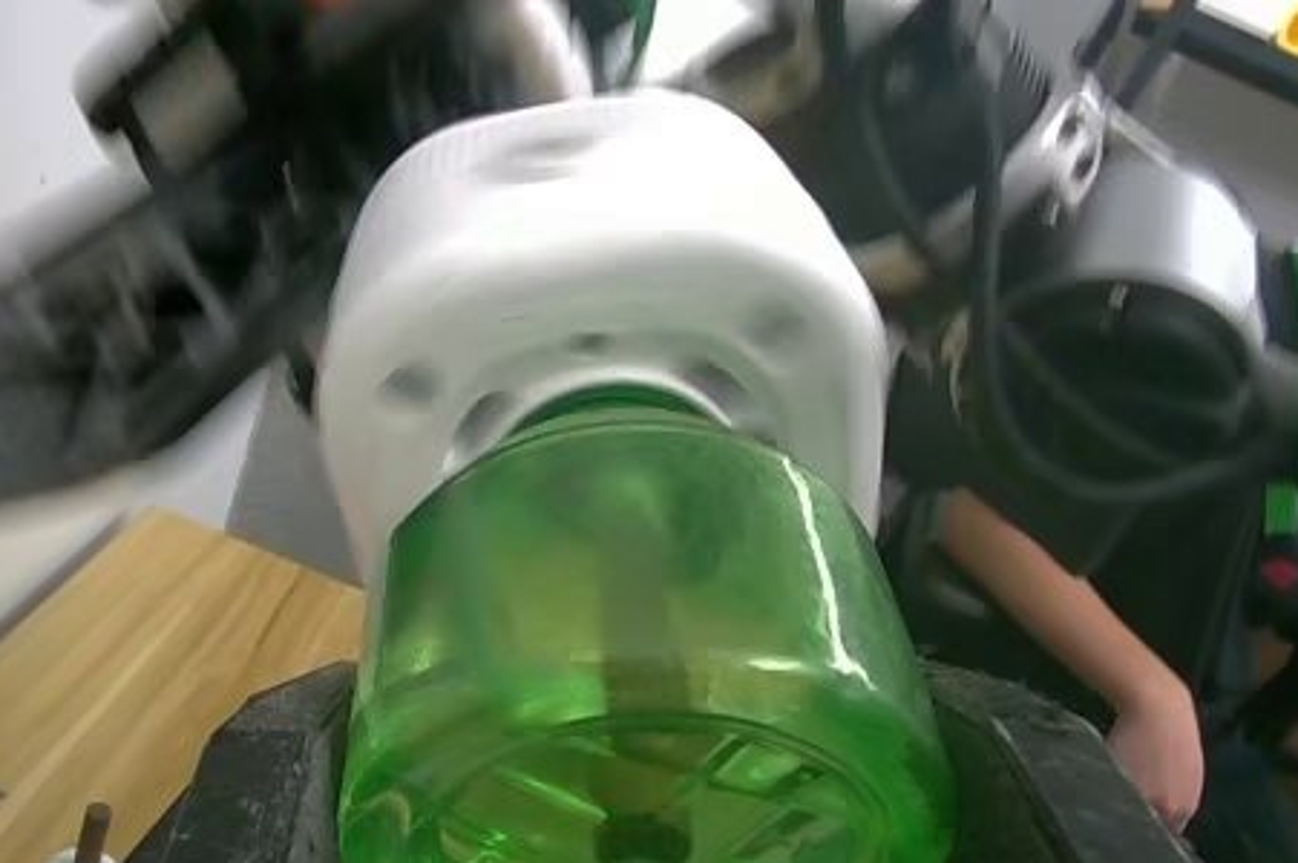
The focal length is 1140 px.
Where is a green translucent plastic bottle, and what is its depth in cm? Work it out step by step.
Position in the image: (649, 783)
Opposite edges: (361, 689), (930, 721)
Size in the image = sqrt((930 - 361)^2 + (721 - 689)^2) = 570 px
Physical size: about 3.8 cm
Distance from the camera = focal length * physical size / size in the image = 1140 * 3.8 / 570 = 7.6 cm
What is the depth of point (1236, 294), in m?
0.245
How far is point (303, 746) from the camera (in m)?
0.077
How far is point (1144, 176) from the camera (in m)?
0.258
